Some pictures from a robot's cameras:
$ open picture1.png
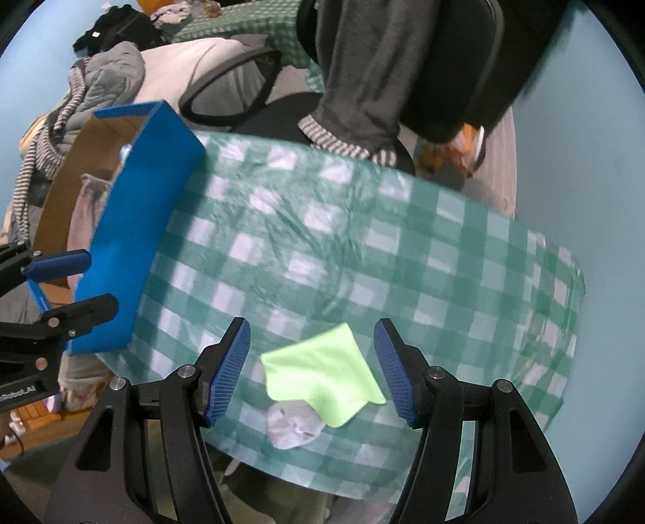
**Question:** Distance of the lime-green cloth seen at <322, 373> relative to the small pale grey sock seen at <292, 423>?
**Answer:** That's roughly 5.8 centimetres.

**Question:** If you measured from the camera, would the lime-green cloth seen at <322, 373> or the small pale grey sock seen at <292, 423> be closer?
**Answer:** The small pale grey sock.

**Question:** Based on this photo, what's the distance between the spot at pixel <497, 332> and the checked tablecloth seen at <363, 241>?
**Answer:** Close to 19.0 centimetres.

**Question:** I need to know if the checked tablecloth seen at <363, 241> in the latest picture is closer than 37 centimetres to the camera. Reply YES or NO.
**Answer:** YES

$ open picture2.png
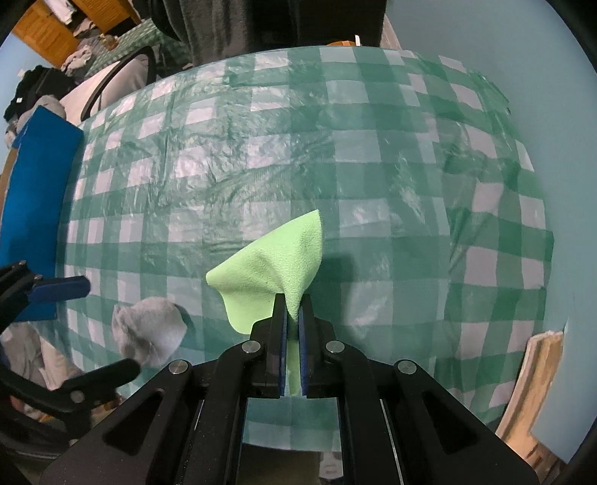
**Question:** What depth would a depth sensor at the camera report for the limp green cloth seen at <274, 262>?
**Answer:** About 11.4 centimetres.

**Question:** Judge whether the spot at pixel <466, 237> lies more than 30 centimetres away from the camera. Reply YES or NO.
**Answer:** NO

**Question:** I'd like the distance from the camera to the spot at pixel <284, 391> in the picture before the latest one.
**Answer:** 22.4 centimetres, roughly.

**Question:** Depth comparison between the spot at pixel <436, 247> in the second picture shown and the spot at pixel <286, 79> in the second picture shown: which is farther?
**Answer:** The farther one is the spot at pixel <286, 79> in the second picture shown.

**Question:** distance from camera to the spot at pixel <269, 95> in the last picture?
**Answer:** 18.2 centimetres or so.

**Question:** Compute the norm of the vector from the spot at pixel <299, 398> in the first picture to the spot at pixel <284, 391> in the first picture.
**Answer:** I'd say 1.7 centimetres.

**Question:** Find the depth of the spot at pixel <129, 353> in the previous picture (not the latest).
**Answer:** I'd estimate 25.9 centimetres.

